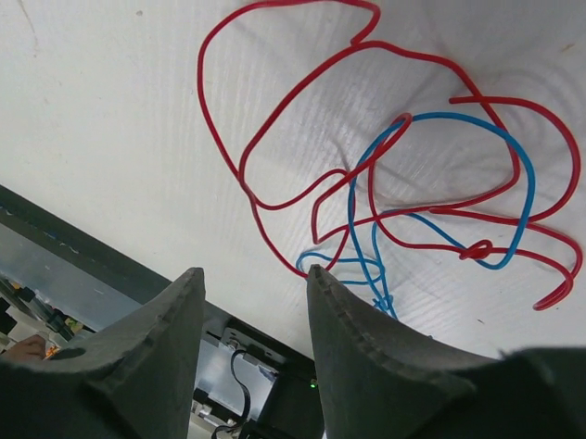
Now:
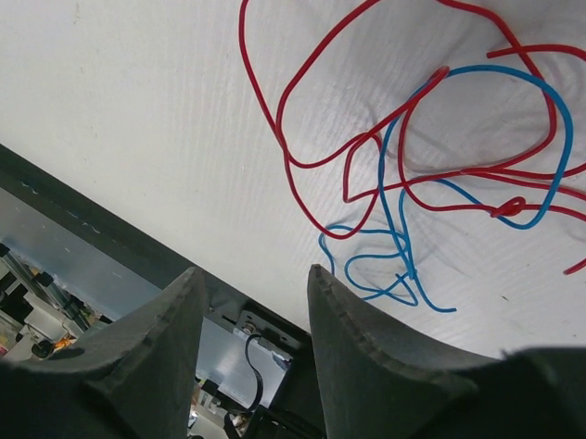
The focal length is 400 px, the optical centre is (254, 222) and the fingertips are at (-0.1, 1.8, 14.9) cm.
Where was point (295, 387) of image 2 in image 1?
[281, 402]
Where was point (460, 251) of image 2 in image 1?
[435, 278]
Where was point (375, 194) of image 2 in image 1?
[346, 229]
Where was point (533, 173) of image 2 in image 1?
[501, 214]
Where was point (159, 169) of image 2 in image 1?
[132, 195]
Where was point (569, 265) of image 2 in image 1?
[540, 293]
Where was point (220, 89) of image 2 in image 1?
[187, 123]
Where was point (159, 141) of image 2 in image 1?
[130, 169]
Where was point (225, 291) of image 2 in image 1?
[208, 308]
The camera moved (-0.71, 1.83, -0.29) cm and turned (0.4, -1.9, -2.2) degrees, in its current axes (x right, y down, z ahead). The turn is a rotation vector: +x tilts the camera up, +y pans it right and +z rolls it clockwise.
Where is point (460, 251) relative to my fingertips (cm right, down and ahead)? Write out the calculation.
In image 1: (435, 278)
Lens distortion: small
Without the rotation = (435, 278) rotated by (-0.4, 1.9, 2.2) degrees = (449, 289)
Shift in y = 289 - 251 = 38 px
Pixels from centre = 289 - 222 = 67 px
Depth = (focal length × move down - pixels from centre × move ahead) / shift = (400 × 1.83 - 67 × (-0.29)) / 38 = (732 - (-19.43)) / 38 = 751.43 / 38 = 19.8 cm
Right of the camera = (x - centre x) × depth / focal length = (460 - 254) × 19.8 / 400 = 10.2 cm
Down from the camera = (y - centre y) × depth / focal length = (251 - 222) × 19.8 / 400 = 1.4 cm
From the fingertips = (right, down, depth) - fingertips = (10.2, 1.4, 19.8) - (-0.1, 1.8, 14.9) = (10.3, -0.4, 4.9) cm
Between the fingers? no
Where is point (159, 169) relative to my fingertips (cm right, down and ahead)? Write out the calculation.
In image 1: (132, 195)
Lens distortion: small
Without the rotation = (132, 195) rotated by (-0.4, 1.9, 2.2) degrees = (147, 194)
Shift in y = 194 - 169 = 25 px
Pixels from centre = 194 - 222 = -28 px
Depth = (focal length × move down - pixels from centre × move ahead) / shift = (400 × 1.83 - (-28) × (-0.29)) / 25 = (732 - 8.12) / 25 = 723.88 / 25 = 29.0 cm
Right of the camera = (x - centre x) × depth / focal length = (159 - 254) × 29.0 / 400 = -6.9 cm
Down from the camera = (y - centre y) × depth / focal length = (169 - 222) × 29.0 / 400 = -3.8 cm
From the fingertips = (right, down, depth) - fingertips = (-6.9, -3.8, 29.0) - (-0.1, 1.8, 14.9) = (-6.8, -5.6, 14.1) cm
Between the fingers? no
